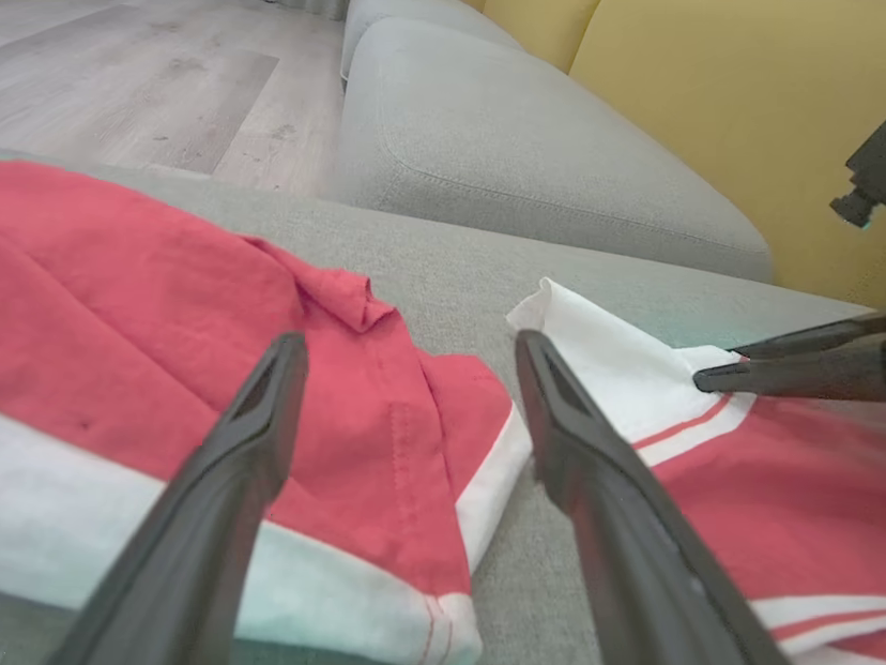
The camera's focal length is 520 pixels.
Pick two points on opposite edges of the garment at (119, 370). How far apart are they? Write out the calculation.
Physical size ≈ 11.3 cm
Endpoints: (62, 605), (161, 203)
Size in pixels = √((161 − 62)² + (605 − 203)²) = 414 px
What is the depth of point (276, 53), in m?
2.143
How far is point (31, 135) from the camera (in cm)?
108.0
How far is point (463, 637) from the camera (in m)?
0.123
